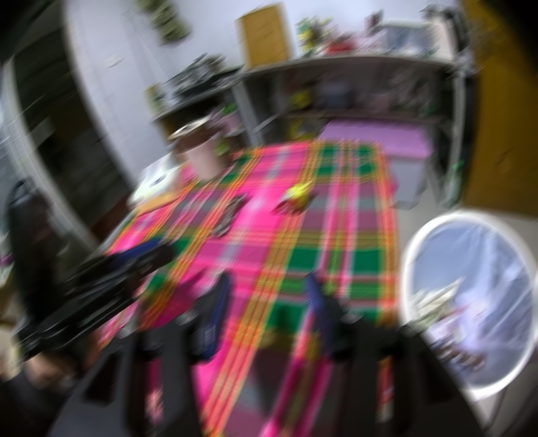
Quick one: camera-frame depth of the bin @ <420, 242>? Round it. 8 inches
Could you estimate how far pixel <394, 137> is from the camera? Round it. 30 inches
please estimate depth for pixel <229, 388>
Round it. 6 inches
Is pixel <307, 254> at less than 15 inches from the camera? Yes
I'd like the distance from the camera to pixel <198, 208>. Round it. 15 inches
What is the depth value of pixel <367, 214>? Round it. 10 inches
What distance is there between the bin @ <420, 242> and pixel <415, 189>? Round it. 31 inches
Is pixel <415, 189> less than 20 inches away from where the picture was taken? No
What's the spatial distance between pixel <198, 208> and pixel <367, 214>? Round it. 12 inches
